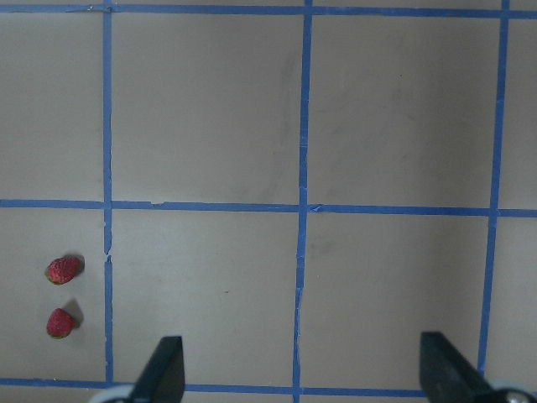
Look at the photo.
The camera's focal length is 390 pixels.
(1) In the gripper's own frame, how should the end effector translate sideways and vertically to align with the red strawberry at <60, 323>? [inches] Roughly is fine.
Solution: Left by 11 inches; down by 5 inches.
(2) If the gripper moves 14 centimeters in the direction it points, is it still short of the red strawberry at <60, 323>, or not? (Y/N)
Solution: Y.
